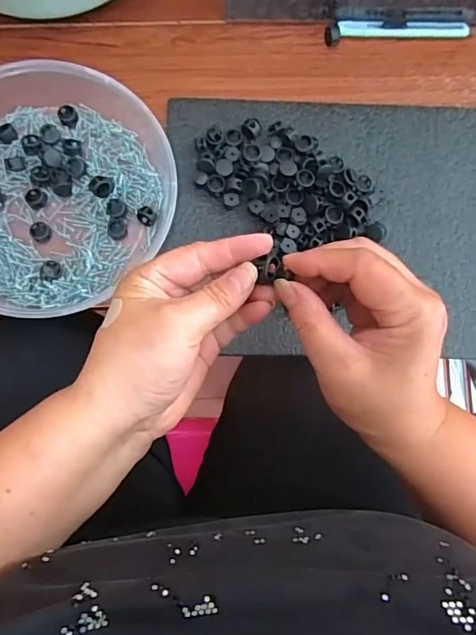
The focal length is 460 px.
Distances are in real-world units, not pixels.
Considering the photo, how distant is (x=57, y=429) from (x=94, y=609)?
0.319 feet

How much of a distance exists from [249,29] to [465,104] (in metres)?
0.23

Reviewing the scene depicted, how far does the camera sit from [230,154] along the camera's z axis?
44.7 centimetres

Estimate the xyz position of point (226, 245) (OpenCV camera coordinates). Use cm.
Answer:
(-0.7, -3.9, 26.2)

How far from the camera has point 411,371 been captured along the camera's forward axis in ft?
0.77

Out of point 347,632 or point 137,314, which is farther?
point 137,314

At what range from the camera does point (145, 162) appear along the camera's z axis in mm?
448

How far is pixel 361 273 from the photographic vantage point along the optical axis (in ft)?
0.78

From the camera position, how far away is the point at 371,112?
48.3 cm

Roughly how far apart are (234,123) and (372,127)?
13.5cm

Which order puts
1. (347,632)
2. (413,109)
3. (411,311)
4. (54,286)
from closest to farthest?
(347,632) → (411,311) → (54,286) → (413,109)

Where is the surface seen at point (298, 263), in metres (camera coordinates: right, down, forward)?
(0.032, -0.028, 0.251)

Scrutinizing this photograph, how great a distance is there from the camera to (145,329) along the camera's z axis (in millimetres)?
234

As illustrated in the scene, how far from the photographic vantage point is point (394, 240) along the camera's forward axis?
0.45m

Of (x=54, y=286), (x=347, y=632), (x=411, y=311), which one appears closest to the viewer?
(x=347, y=632)

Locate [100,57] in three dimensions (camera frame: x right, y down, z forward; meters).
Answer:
(-0.140, -0.261, 0.487)

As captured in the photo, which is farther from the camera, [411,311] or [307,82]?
[307,82]

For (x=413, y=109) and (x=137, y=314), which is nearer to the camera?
(x=137, y=314)

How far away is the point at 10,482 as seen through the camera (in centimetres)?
22.1

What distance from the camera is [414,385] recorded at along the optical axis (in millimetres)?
238

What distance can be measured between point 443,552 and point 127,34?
541mm

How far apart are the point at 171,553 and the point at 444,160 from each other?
1.458ft

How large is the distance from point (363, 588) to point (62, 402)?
0.539 feet
